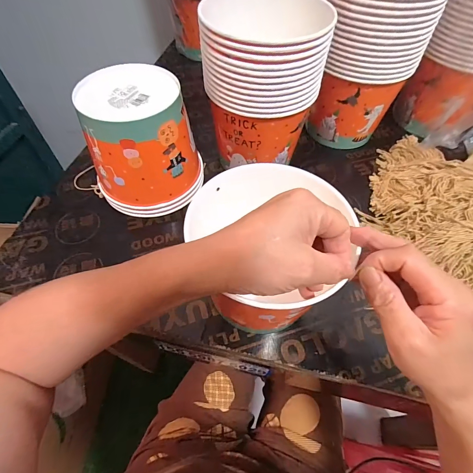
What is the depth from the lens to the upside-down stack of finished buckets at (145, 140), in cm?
42.2
